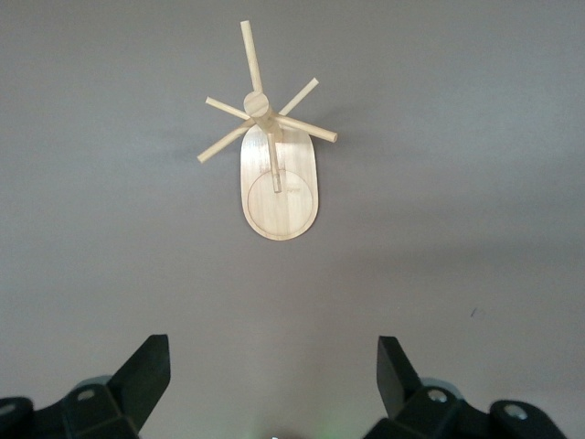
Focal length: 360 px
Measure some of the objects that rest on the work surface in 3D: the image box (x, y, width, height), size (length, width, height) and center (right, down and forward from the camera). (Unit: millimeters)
wooden mug rack: [197, 21, 140, 220]; [221, 211, 285]; [-27, -74, 499] mm

